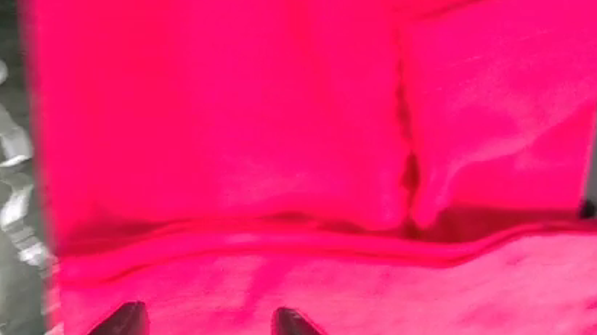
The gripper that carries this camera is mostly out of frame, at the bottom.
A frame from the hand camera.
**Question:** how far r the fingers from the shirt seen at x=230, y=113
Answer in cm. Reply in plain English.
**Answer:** The shirt seen at x=230, y=113 lies roughly 6.5 cm from the fingertips.

